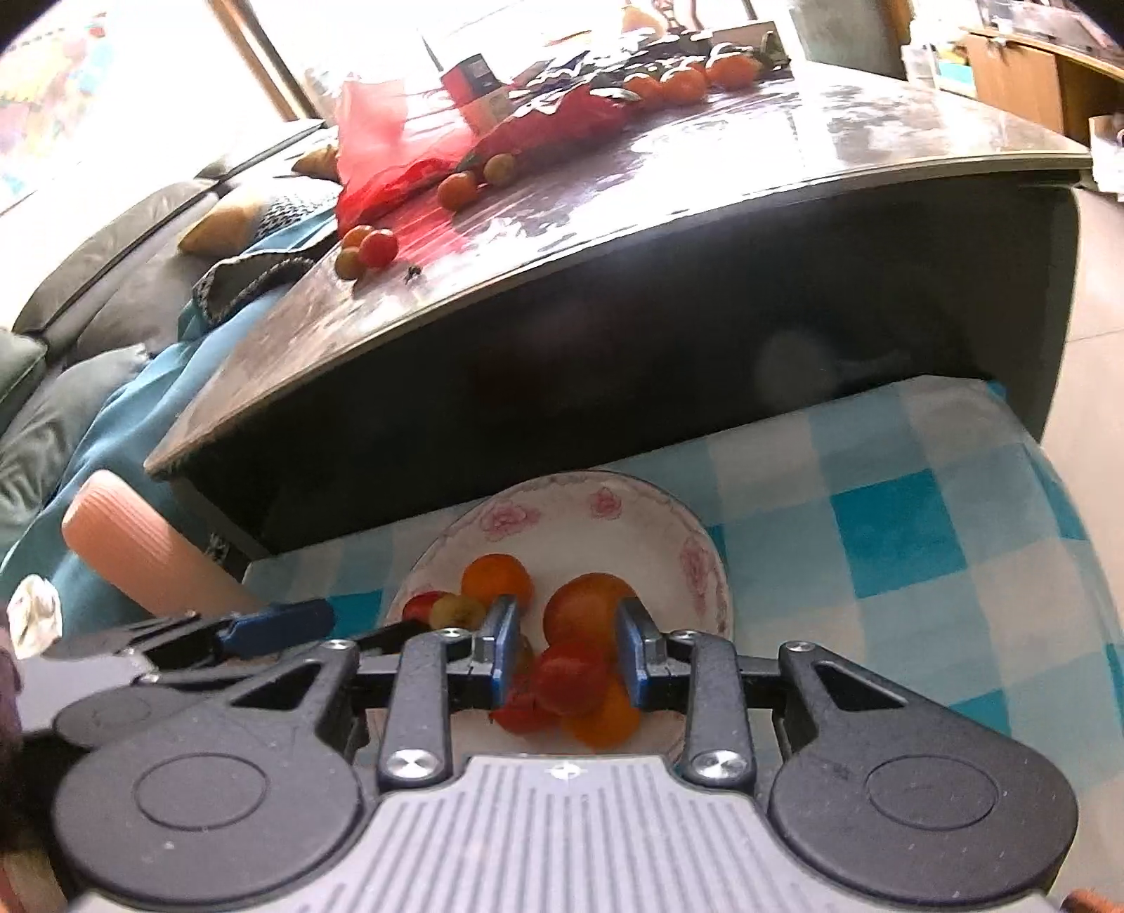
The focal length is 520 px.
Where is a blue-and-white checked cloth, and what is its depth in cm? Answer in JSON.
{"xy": [899, 527], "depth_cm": 20.3}
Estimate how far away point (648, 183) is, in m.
0.216
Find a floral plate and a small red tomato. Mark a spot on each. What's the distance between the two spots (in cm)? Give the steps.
Floral plate: at (567, 524), depth: about 27.6 cm
Small red tomato: at (571, 670), depth: about 19.0 cm
Offset across the image: about 4.9 cm
Depth offset = 27.6 - 19.0 = 8.6 cm
Straight-line distance = sqrt(offset across the image^2 + depth offset^2) = sqrt(4.9^2 + 8.6^2) = 9.9 cm
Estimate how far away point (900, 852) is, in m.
0.036
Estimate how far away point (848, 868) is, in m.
0.036
